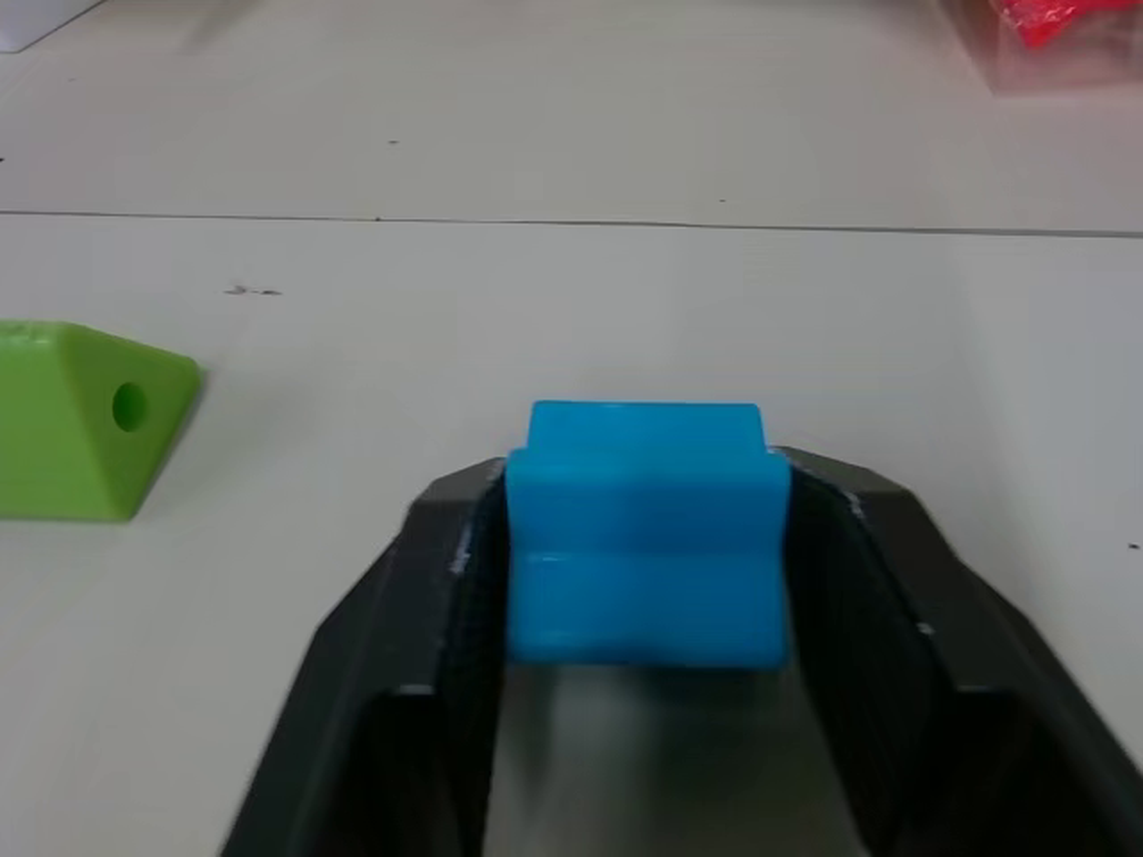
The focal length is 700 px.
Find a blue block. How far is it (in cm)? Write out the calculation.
Position in the image: (645, 531)
Edge pixels: (510, 534), (782, 537)
Size in the image = √((782 − 510)² + (537 − 534)²) = 272 px
Actual size ≈ 3.1 cm
Depth = focal length × actual size ÷ size in the image = 700 × 3.1 ÷ 272 = 8.0 cm
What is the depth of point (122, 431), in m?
0.11
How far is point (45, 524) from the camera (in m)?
0.11
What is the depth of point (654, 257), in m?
0.14
